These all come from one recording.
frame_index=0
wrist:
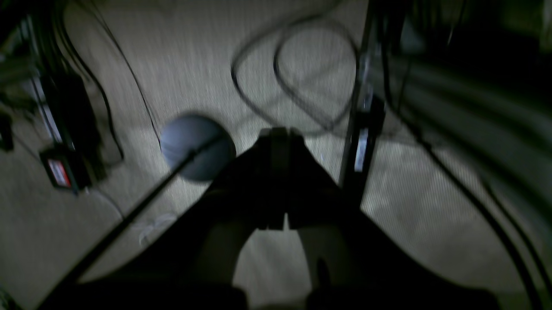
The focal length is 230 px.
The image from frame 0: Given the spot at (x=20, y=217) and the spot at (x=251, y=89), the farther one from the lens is the spot at (x=20, y=217).
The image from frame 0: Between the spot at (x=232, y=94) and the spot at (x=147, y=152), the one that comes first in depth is the spot at (x=232, y=94).
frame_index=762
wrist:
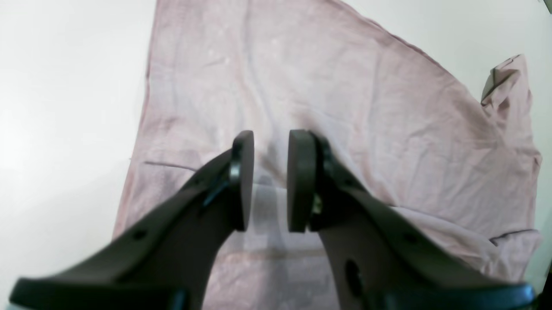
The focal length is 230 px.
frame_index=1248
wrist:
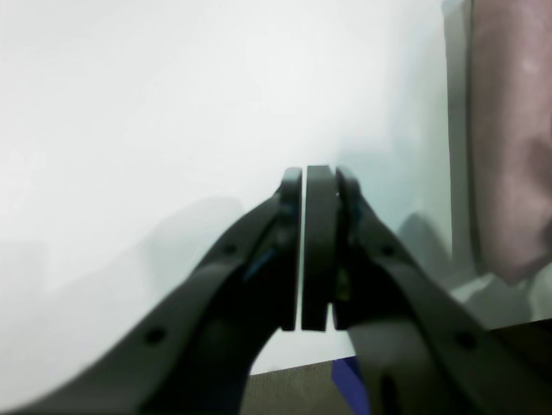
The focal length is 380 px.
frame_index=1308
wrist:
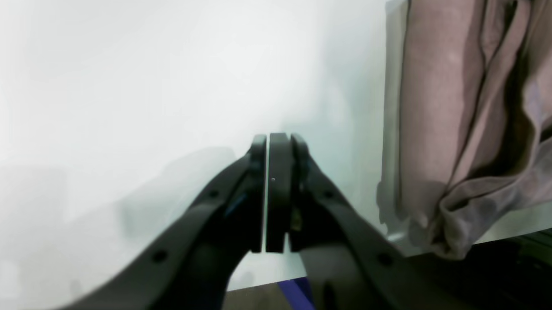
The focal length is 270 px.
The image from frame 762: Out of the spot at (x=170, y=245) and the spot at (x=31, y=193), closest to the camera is the spot at (x=170, y=245).
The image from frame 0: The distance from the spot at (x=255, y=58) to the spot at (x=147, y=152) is 22.1 cm.
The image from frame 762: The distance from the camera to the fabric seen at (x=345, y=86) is 23.2 cm.
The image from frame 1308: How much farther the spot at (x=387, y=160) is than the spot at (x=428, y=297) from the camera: 13.3 cm.
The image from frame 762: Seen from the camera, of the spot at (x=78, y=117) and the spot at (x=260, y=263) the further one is the spot at (x=260, y=263).
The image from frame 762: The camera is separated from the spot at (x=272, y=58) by 20.0 cm.
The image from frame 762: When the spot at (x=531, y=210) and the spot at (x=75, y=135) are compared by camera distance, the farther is the spot at (x=531, y=210).
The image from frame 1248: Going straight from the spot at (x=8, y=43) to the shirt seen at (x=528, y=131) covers 21.6 cm.
